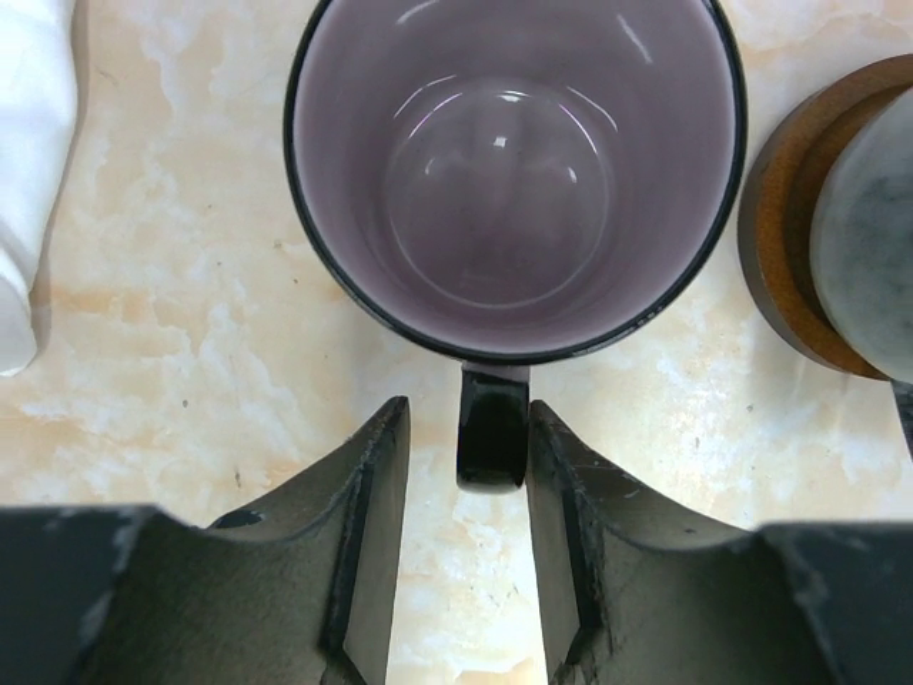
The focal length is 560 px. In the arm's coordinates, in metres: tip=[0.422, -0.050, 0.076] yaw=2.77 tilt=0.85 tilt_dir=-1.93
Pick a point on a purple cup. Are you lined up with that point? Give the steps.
Purple cup: pixel (515, 170)
Where the gripper would land, going straight down: (467, 415)
Offset right in the image ≈ 0.015 m
Offset up in the image ≈ 0.075 m
Image right, in the arm's axes = (cos(yaw), sin(yaw)) = (cos(2.77), sin(2.77)) = (-0.932, 0.363)
Image up, in the arm's axes = (-sin(yaw), cos(yaw)) = (-0.363, -0.932)
Move = offset right × image right + offset up × image up = 0.015 × (-0.932, 0.363) + 0.075 × (-0.363, -0.932) = (-0.041, -0.064) m
Target = tip + move = (0.422, -0.050) + (-0.041, -0.064) = (0.381, -0.114) m
Distance to move = √((-0.041)² + (-0.064)²) = 0.076 m
Lined up (within 0.02 m)? 0.076 ≥ 0.02, so no
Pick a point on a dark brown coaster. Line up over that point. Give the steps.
Dark brown coaster: pixel (785, 181)
Where the gripper would land, going straight down: (467, 415)
Offset right in the image ≈ 0.106 m
Offset up in the image ≈ 0.072 m
Image right, in the arm's axes = (cos(yaw), sin(yaw)) = (cos(2.77), sin(2.77)) = (-0.932, 0.363)
Image up, in the arm's axes = (-sin(yaw), cos(yaw)) = (-0.363, -0.932)
Move = offset right × image right + offset up × image up = 0.106 × (-0.932, 0.363) + 0.072 × (-0.363, -0.932) = (-0.125, -0.029) m
Target = tip + move = (0.422, -0.050) + (-0.125, -0.029) = (0.297, -0.079) m
Distance to move = √((-0.125)² + (-0.029)²) = 0.128 m
Lined up to begin with (within 0.02 m)? 0.128 ≥ 0.02, so no
